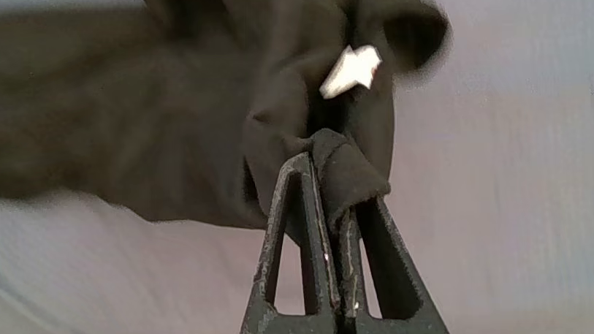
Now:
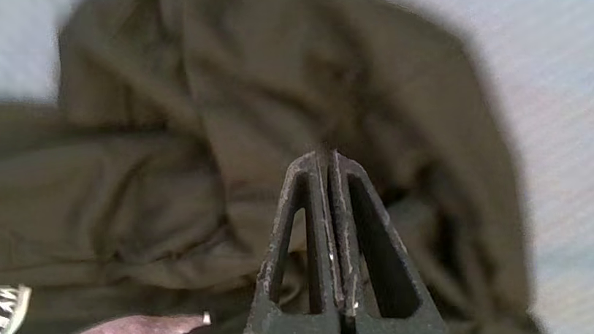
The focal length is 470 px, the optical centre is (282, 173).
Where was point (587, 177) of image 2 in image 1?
[501, 48]
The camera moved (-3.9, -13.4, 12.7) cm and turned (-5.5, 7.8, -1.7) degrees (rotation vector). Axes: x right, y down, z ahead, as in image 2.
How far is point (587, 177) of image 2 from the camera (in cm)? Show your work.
Match in image 1: (501, 48)
Lens distortion: small
Without the rotation = (501, 48) rotated by (5.5, -7.8, 1.7) degrees = (436, 12)
Parallax in y = 12 - 177 = -165 px
Pixels from centre = 12 - 173 = -161 px
Depth = (focal length × move down - pixels from centre × move ahead) / parallax = (470 × (-13.4) - (-161) × 12.7) / (-165) = (-6298 - (-2044.7)) / (-165) = -4253.3 / (-165) = 25.8 cm
